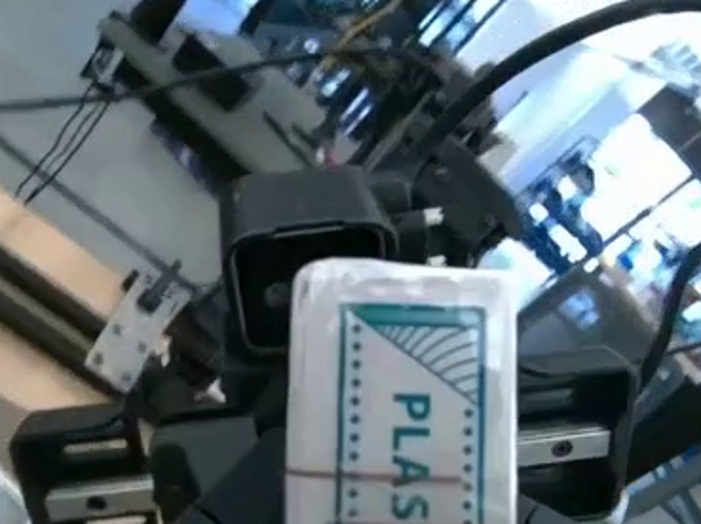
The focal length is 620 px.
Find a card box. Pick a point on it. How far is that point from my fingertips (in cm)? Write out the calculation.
Where the fingertips would meet: at (339, 448), depth ~ 11.0 cm
Card box: at (403, 456), depth ~ 6.2 cm
Forward = object depth - fingertip depth = 6.2 - 11.0 = -4.8 cm
Right of the fingertips ~ 0.2 cm
Down from the fingertips ~ -0.7 cm
Distance = sqrt(forward**2 + right**2 + down**2) = sqrt((-4.8)**2 + 0.2**2 + (-0.7)**2) = 4.9 cm
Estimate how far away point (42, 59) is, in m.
2.959
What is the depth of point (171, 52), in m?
0.888
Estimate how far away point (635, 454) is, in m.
0.560
